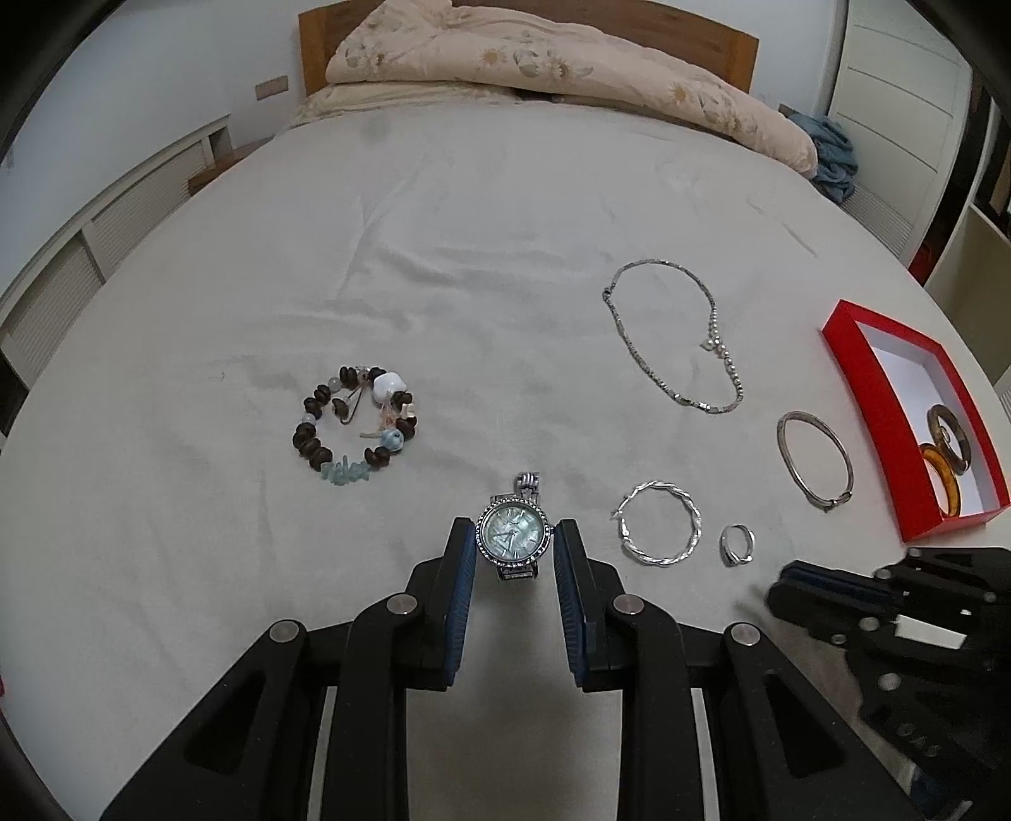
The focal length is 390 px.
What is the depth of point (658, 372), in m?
0.214
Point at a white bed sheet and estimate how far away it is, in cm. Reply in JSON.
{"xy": [447, 246], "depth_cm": 28.5}
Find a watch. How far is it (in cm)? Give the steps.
Pixel: (514, 531)
Opposite edges: (503, 495), (524, 577)
Size in pixels = √((524 - 503)² + (577 - 495)²) = 85 px
Physical size ≈ 2.8 cm
Depth = focal length · physical size / size in pixels = 390 · 2.8 / 85 = 12.8 cm
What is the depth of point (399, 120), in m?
0.669
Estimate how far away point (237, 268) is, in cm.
28.4
